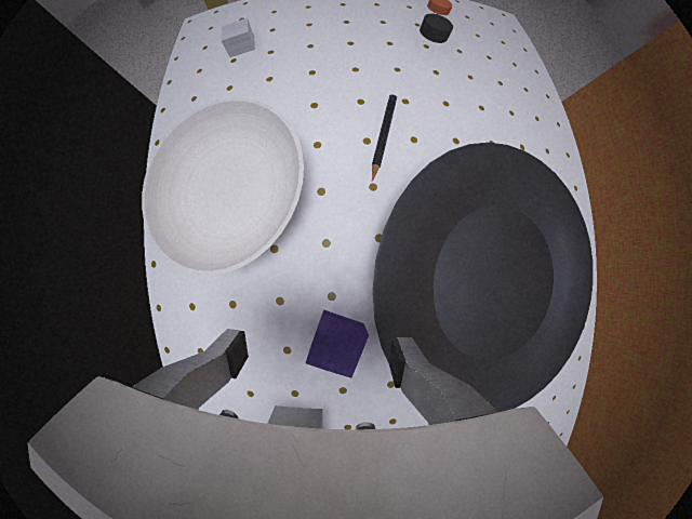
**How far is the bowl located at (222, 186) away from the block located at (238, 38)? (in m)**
About 0.162 metres

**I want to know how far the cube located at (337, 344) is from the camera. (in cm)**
About 16.5 centimetres

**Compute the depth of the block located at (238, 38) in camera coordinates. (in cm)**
About 17.2 centimetres

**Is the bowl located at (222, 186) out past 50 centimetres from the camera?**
No

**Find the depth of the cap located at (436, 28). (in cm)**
About 18.1 centimetres

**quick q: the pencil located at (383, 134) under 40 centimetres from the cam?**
Yes

